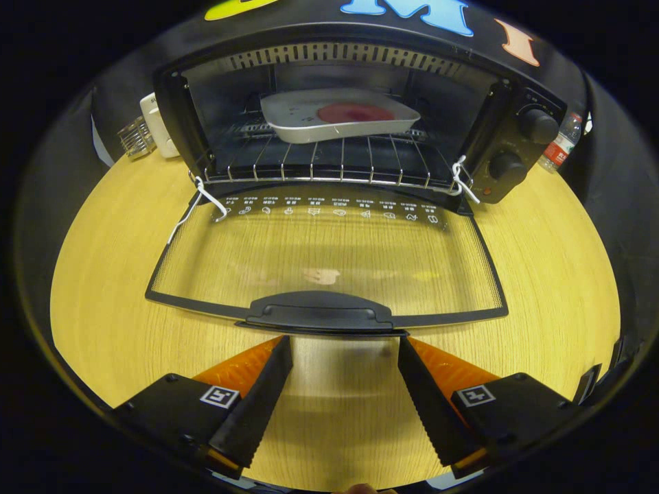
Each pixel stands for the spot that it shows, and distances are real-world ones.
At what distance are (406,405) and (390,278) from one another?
4.51 inches

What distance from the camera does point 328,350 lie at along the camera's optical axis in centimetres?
13.9

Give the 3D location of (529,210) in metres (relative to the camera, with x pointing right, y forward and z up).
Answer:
(0.289, 0.217, 0.063)

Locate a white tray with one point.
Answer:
[301,127]

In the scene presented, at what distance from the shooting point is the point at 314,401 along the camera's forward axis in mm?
114

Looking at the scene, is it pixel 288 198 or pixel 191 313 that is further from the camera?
pixel 288 198

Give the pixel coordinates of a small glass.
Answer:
(136,137)

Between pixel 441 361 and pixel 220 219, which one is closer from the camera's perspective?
pixel 441 361

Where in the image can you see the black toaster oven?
(513, 147)

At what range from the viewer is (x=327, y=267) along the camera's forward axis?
0.17 m

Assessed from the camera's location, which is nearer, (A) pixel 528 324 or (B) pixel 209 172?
(A) pixel 528 324

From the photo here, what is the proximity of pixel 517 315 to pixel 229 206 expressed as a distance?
306 millimetres

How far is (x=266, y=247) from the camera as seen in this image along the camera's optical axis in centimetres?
18.2

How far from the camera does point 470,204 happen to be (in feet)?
0.71

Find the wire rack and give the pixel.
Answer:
[315, 161]

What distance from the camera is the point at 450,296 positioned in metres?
0.15

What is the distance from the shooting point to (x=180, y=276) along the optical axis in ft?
0.54

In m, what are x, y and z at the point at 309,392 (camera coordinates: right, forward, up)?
(-0.016, 0.119, -0.114)

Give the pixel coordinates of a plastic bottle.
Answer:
(561, 146)

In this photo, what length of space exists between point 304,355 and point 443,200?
0.614ft

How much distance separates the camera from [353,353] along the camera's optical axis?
0.449 ft

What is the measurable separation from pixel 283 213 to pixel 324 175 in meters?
0.06
